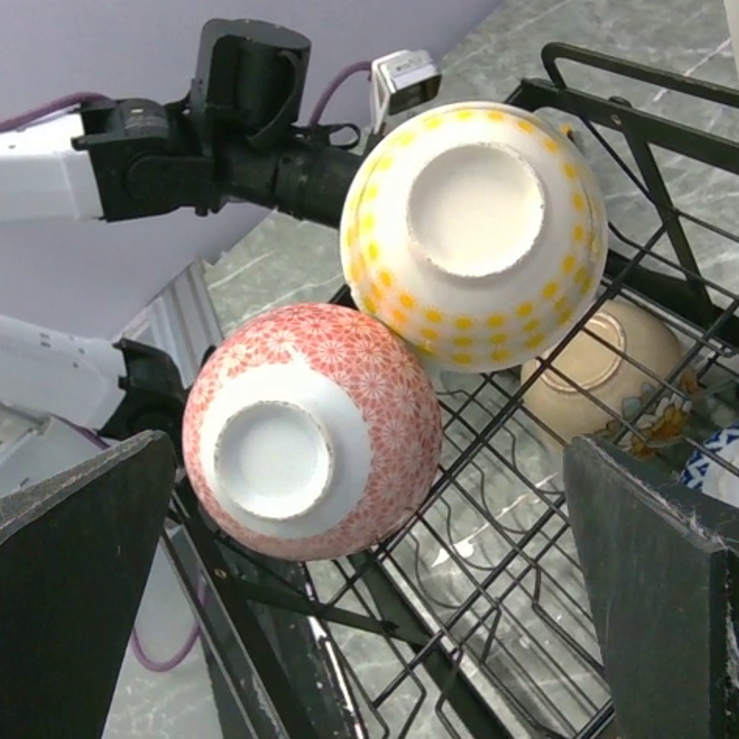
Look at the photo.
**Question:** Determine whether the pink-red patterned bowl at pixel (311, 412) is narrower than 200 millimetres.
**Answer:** yes

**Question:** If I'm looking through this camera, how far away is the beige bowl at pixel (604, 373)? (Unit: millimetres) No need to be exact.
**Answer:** ~408 millimetres

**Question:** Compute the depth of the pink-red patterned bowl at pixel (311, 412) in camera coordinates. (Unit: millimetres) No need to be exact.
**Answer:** ~252 millimetres

